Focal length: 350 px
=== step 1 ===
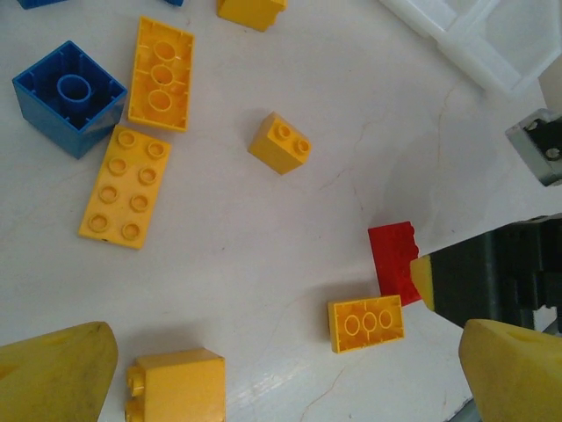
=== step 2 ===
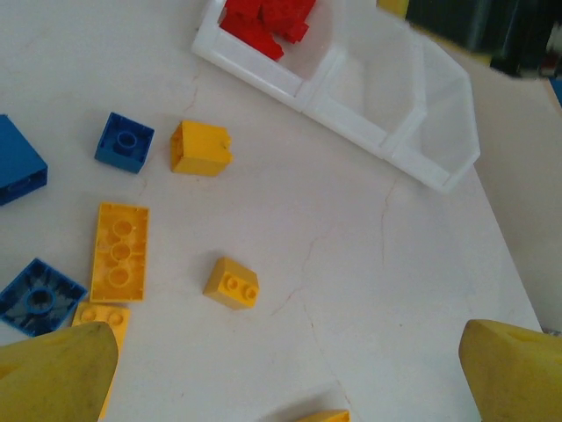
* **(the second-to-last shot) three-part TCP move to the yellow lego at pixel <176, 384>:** Left by 51 mm, down by 71 mm and forward by 40 mm.
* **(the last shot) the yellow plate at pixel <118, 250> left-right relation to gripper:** Left.
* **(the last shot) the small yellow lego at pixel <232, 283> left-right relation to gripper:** Left.
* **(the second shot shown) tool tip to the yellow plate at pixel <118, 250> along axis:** 122 mm.
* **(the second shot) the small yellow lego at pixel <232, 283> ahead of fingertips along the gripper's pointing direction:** 135 mm.
